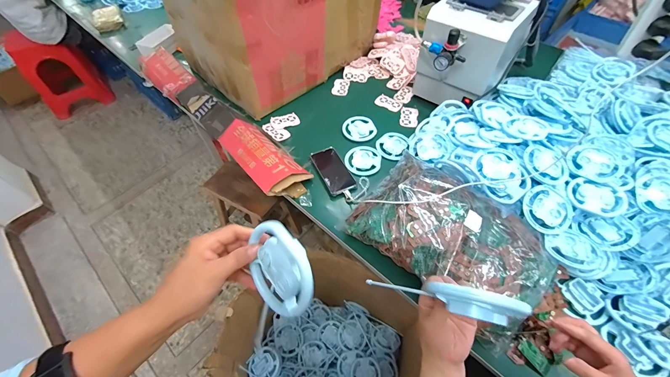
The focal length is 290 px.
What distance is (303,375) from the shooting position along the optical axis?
0.929 metres

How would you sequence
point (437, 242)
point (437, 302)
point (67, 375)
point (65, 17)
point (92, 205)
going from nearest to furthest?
point (67, 375), point (437, 302), point (437, 242), point (92, 205), point (65, 17)

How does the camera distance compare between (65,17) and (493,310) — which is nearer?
(493,310)

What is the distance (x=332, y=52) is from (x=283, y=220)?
29.17 inches

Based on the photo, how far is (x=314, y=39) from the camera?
85.2 cm

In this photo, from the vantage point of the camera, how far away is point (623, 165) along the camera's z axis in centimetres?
66.8

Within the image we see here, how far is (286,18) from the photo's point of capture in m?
0.750

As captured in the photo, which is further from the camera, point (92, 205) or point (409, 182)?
point (92, 205)

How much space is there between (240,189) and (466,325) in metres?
0.964

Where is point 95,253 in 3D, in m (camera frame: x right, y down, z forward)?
(-1.244, 0.335, 1.482)

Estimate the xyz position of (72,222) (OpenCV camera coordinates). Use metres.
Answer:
(-1.401, 0.181, 1.522)

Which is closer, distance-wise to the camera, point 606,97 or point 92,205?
point 606,97

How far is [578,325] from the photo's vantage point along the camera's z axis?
0.402m

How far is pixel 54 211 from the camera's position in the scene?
152.5 cm

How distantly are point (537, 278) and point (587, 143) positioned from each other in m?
0.410

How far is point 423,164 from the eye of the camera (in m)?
0.693

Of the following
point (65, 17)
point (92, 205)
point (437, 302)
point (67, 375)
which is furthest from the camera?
point (65, 17)

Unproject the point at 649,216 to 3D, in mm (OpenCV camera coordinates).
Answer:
(677, 60, 614)

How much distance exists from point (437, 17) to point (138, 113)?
2.060 metres

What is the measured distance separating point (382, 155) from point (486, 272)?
1.375 ft

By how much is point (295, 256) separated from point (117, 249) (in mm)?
1594

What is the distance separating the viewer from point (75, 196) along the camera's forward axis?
1495mm

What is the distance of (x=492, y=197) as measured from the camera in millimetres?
673
